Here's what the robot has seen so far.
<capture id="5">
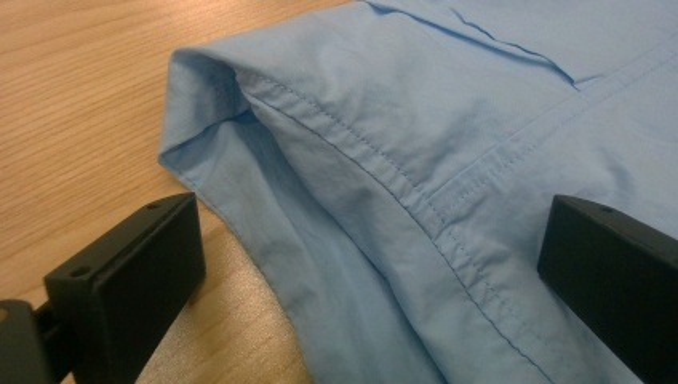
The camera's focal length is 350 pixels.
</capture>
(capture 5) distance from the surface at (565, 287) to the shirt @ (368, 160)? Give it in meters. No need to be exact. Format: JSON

{"value_m": 0.05}

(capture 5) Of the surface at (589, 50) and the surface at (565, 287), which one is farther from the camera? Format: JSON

{"value": "surface at (589, 50)"}

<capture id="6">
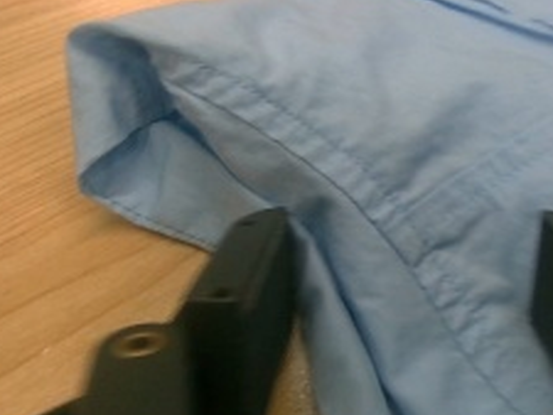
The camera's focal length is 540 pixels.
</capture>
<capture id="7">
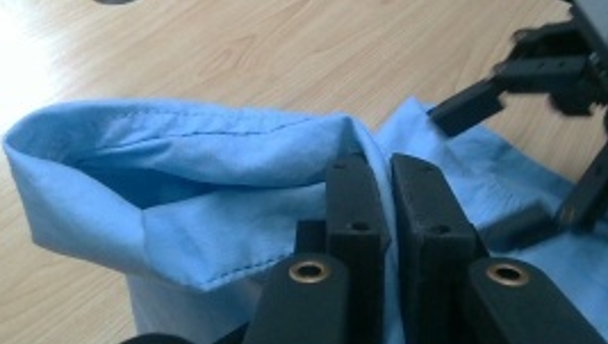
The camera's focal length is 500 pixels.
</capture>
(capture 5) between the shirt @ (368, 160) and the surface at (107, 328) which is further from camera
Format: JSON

{"value": "shirt @ (368, 160)"}

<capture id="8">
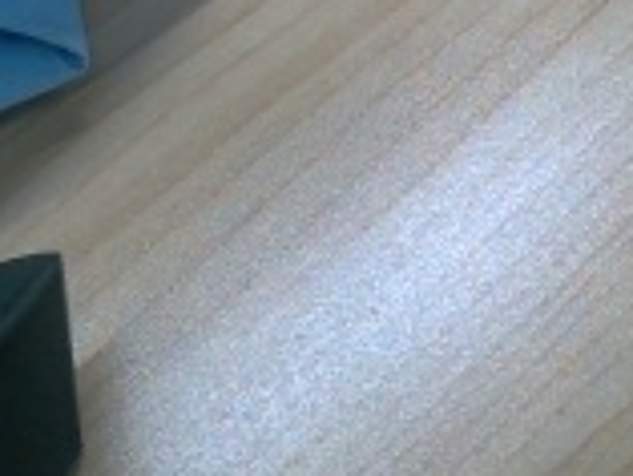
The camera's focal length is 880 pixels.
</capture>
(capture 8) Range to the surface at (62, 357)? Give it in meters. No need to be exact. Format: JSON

{"value_m": 0.09}

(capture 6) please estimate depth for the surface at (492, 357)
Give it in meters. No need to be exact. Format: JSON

{"value_m": 0.08}

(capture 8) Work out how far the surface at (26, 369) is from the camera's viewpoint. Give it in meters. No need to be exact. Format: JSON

{"value_m": 0.08}

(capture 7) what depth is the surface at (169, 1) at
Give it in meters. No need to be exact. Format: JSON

{"value_m": 0.42}

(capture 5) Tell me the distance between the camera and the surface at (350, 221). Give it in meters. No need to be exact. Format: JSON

{"value_m": 0.09}

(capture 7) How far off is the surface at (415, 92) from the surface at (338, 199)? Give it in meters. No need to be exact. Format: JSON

{"value_m": 0.29}

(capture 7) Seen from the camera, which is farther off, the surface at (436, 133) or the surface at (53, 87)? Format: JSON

{"value": "surface at (53, 87)"}

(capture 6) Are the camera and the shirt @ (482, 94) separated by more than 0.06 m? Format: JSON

{"value": true}

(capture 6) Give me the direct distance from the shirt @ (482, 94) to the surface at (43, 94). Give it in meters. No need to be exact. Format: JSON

{"value_m": 0.11}

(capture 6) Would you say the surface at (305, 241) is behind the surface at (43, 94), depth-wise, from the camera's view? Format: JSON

{"value": false}

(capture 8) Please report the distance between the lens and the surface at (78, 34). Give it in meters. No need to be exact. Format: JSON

{"value_m": 0.12}

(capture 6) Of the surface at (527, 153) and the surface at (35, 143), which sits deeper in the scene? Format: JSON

{"value": "surface at (35, 143)"}

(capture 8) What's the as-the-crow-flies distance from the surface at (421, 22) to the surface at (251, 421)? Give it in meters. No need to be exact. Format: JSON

{"value_m": 0.07}

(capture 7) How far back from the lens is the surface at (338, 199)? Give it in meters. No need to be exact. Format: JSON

{"value_m": 0.09}

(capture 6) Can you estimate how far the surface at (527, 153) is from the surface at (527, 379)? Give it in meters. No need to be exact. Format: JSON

{"value_m": 0.05}

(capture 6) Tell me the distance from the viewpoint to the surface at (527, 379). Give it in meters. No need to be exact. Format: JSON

{"value_m": 0.08}

